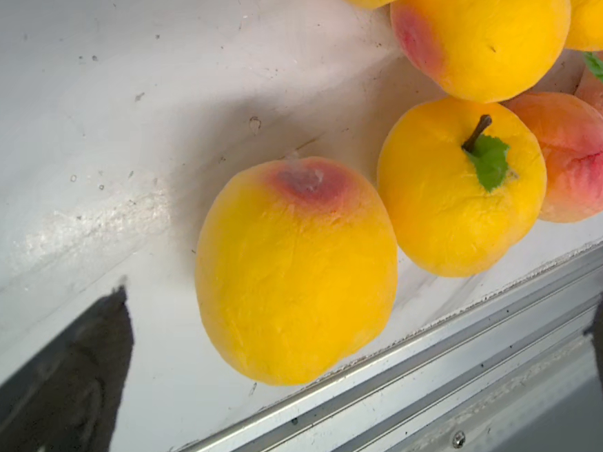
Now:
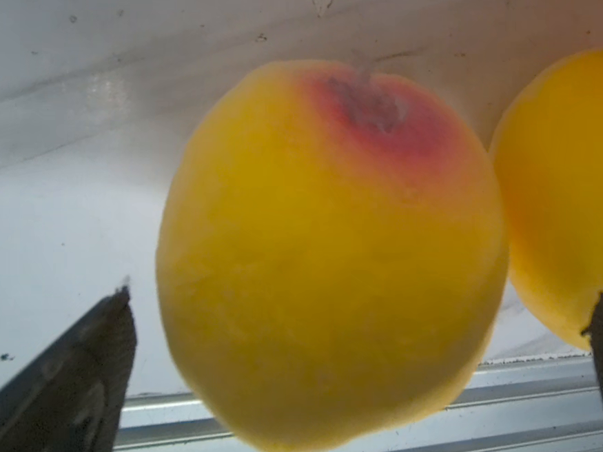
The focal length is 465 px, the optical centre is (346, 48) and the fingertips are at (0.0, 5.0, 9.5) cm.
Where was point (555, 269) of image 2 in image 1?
[416, 234]
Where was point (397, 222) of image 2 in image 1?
[327, 230]
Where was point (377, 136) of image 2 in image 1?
[310, 193]
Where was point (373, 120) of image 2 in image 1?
[306, 186]
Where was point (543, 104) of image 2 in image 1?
[394, 147]
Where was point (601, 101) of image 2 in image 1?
[422, 136]
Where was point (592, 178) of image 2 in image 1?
[425, 178]
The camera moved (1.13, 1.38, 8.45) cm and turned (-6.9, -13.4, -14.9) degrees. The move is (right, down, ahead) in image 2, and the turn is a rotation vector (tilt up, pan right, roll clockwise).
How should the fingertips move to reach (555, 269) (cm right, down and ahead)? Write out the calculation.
In image 1: (416, 234)
Lens distortion: small, but non-square pixels can throw off triangulation
Depth by eye ≈ 10.6 cm
Right of the camera ≈ 4.7 cm
Down from the camera ≈ 4.7 cm
From the fingertips = (right, down, depth) - fingertips = (4.7, 4.7, 10.6) - (0.0, 5.0, 9.5) = (4.7, -0.3, 1.1) cm
Would the fingertips close on that exact spot? maybe
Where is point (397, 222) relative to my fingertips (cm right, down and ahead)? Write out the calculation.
In image 1: (327, 230)
Lens distortion: small, but non-square pixels can throw off triangulation
Depth by eye ≈ 8.0 cm
Right of the camera ≈ 0.9 cm
Down from the camera ≈ 2.8 cm
From the fingertips = (right, down, depth) - fingertips = (0.9, 2.8, 8.0) - (0.0, 5.0, 9.5) = (0.9, -2.2, -1.5) cm
Would the fingertips close on that exact spot? no
